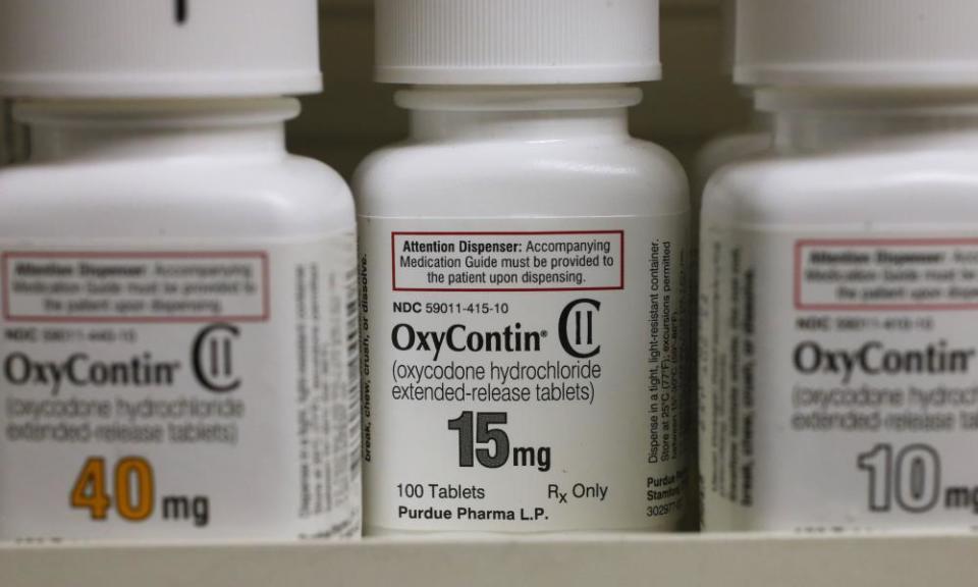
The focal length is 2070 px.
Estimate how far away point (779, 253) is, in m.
0.264
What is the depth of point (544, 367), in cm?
28.5
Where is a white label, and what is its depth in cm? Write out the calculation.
Pixel: (523, 372)
Opposite edges: (367, 375), (685, 369)
Span in pixels = √((685 − 367)² + (375 − 369)²) = 318 px
Real span ≈ 4.4 cm
Depth = focal length × real span ÷ span in pixels = 2070 × 4.4 ÷ 318 = 28.6 cm
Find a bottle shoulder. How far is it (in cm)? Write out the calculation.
Pixel: (522, 177)
Opposite edges: (354, 180), (684, 177)
Span in pixels = √((684 − 354)² + (180 − 177)²) = 330 px
Real span ≈ 4.5 cm
Depth = focal length × real span ÷ span in pixels = 2070 × 4.5 ÷ 330 = 28.2 cm
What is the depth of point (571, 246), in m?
0.282
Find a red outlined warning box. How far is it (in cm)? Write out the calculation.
Pixel: (508, 261)
Opposite edges: (392, 261), (622, 261)
Span in pixels = 622 − 392 = 230 px
Real span ≈ 3.1 cm
Depth = focal length × real span ÷ span in pixels = 2070 × 3.1 ÷ 230 = 27.9 cm
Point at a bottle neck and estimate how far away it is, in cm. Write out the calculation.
Pixel: (155, 128)
Opposite edges: (31, 130), (297, 112)
Span in pixels = √((297 − 31)² + (130 − 112)²) = 267 px
Real span ≈ 3.5 cm
Depth = focal length × real span ÷ span in pixels = 2070 × 3.5 ÷ 267 = 27.1 cm
